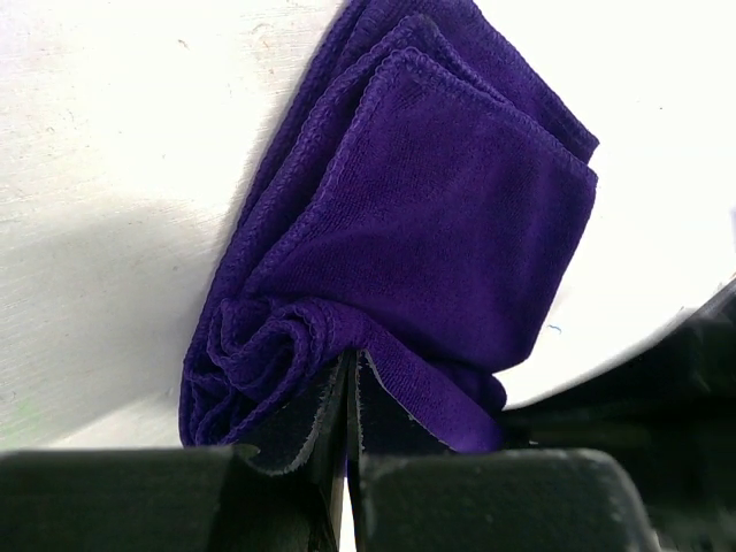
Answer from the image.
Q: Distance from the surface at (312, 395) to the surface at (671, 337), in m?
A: Estimated: 0.105 meters.
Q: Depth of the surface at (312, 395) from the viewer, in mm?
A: Roughly 101 millimeters from the viewpoint.
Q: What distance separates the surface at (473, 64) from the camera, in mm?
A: The camera is 150 millimeters from the surface at (473, 64).
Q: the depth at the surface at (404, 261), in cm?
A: Roughly 16.5 centimeters from the viewpoint.
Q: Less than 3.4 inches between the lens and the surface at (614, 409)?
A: no
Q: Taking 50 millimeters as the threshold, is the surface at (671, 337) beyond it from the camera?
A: yes
